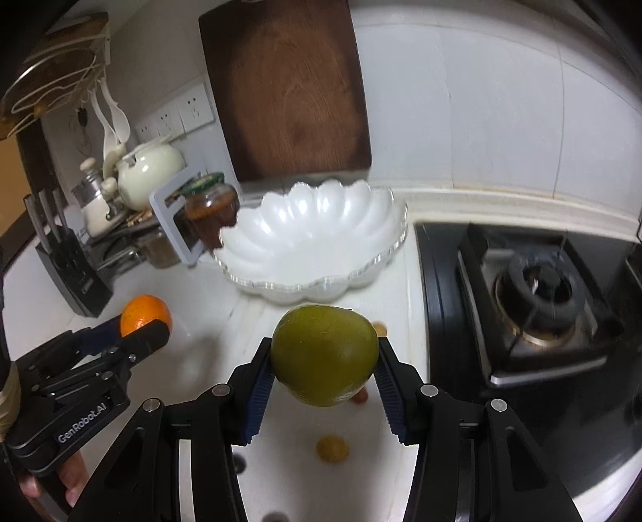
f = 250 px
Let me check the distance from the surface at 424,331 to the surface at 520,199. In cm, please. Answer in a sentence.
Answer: The surface at 520,199 lies at a distance from the surface at 424,331 of about 36.2 centimetres.
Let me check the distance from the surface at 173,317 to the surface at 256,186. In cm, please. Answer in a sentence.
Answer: The surface at 256,186 lies at a distance from the surface at 173,317 of about 31.5 centimetres.
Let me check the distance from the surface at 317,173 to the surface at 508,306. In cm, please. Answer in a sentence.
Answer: The surface at 508,306 lies at a distance from the surface at 317,173 of about 38.8 centimetres.
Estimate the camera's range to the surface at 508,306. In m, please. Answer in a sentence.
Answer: The camera sees the surface at 508,306 at a depth of 0.224 metres.
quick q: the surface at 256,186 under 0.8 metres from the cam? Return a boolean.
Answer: True
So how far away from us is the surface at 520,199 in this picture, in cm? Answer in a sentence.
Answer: Measured from the camera, the surface at 520,199 is 35.7 centimetres away.
